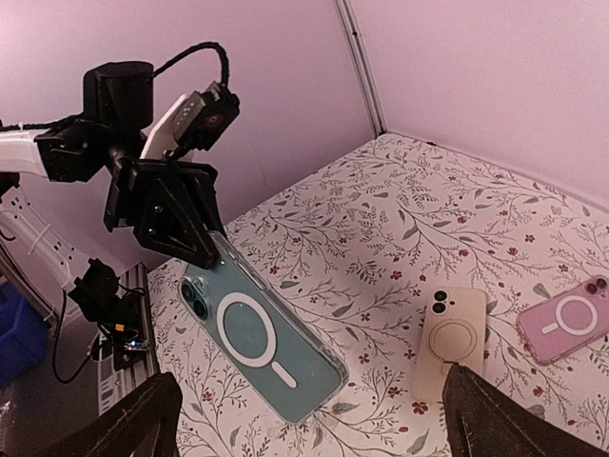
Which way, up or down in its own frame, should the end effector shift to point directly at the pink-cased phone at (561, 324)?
down

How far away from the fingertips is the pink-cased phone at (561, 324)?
34.8 cm

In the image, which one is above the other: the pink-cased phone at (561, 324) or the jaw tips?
the pink-cased phone at (561, 324)

